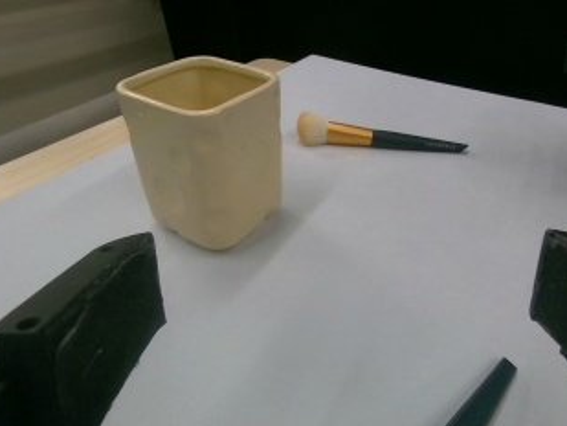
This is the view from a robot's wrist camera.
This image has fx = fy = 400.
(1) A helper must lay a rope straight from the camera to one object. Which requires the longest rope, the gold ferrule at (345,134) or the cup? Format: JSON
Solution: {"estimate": "the gold ferrule"}
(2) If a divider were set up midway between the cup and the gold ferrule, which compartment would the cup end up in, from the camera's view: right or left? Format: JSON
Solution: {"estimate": "left"}
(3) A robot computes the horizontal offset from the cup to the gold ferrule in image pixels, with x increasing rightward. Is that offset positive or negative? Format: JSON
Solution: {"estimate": "positive"}
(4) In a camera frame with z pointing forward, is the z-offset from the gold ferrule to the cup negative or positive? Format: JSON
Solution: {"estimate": "negative"}
